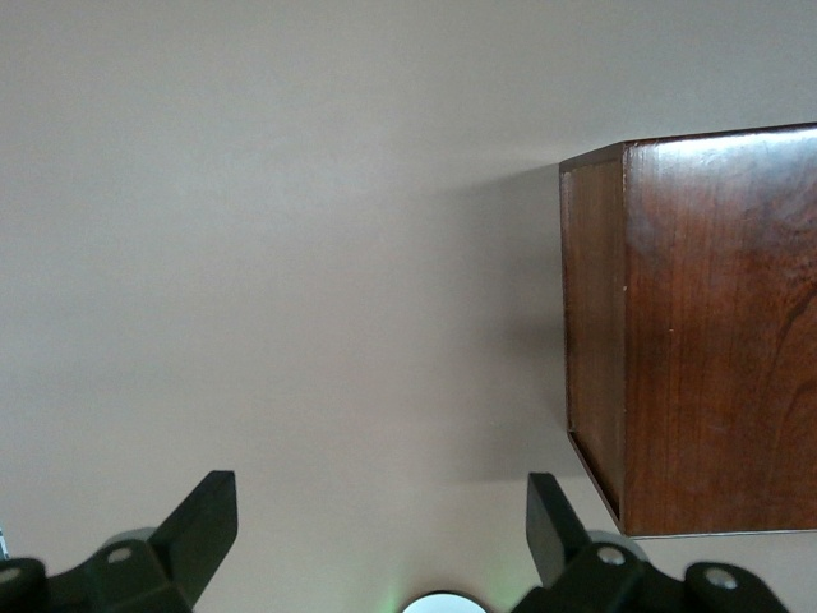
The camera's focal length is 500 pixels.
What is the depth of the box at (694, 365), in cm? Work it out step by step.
Actual span ≈ 33.6 cm
Edges: (687, 137), (700, 532)
Apparent span = sqrt((700 - 687)^2 + (532 - 137)^2) = 395 px
Distance = focal length * actual span / apparent span = 500 * 33.6 / 395 = 42.5 cm
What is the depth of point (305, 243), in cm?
61.7
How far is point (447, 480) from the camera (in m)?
0.67
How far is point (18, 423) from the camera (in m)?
0.69
